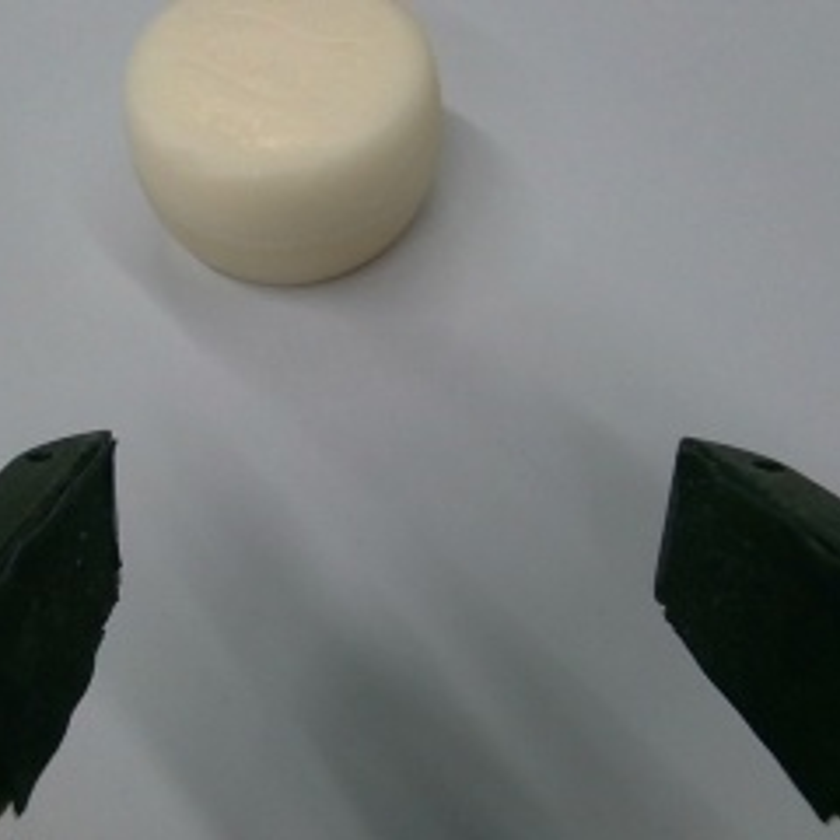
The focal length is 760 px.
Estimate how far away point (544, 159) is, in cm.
17.2
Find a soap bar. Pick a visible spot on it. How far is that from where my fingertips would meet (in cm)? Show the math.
Where the fingertips would meet: pixel (373, 463), depth: about 11.2 cm
Soap bar: pixel (281, 134), depth: about 13.9 cm
Ahead = object depth - fingertip depth = 13.9 - 11.2 = 2.7 cm
Right of the fingertips: about -1.5 cm
Down from the fingertips: about -5.9 cm
Straight-line distance = sqrt(ahead^2 + right^2 + down^2) = sqrt(2.7^2 + (-1.5)^2 + (-5.9)^2) = 6.7 cm
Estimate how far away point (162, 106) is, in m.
0.144
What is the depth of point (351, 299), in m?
0.160
